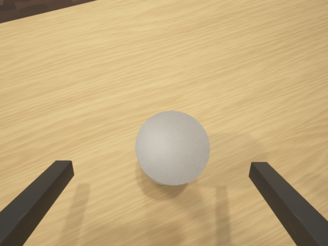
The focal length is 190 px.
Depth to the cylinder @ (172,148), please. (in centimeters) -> Approximately 11.4 centimeters.
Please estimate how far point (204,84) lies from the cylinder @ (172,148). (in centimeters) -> ~10.2 centimeters
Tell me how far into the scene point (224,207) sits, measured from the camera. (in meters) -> I'd say 0.158 meters.
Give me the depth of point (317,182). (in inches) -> 6.7 inches or so.
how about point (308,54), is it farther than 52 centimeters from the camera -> no
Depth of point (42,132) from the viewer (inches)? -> I'd say 6.5 inches.
